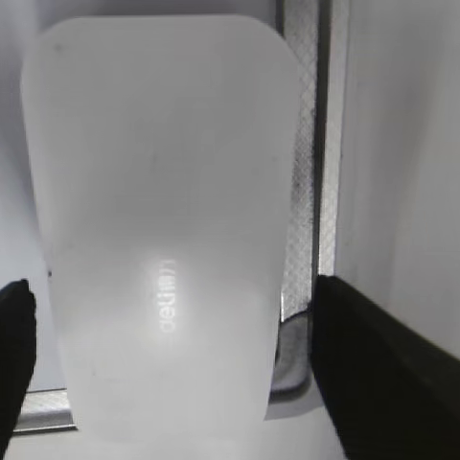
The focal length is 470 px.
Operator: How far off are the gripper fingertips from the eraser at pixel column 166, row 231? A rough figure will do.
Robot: 2 centimetres in a straight line.
